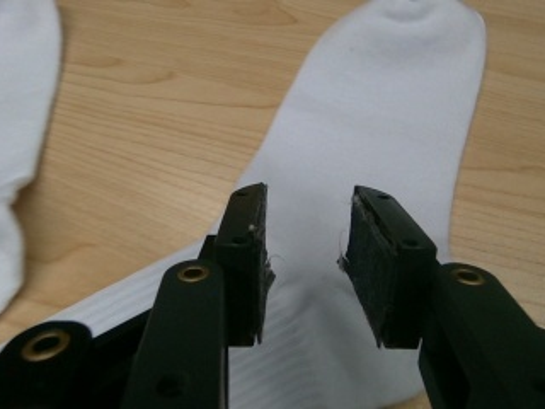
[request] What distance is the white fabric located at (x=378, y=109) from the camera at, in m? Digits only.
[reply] 0.172
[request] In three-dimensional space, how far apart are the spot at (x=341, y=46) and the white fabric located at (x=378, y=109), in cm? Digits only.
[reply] 4.8
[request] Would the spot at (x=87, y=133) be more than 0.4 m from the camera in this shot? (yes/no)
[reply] no
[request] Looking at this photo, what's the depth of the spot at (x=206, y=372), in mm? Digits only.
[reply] 49
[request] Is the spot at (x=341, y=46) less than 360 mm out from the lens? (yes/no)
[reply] yes
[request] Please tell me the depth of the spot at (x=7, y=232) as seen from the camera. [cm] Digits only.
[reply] 13.8
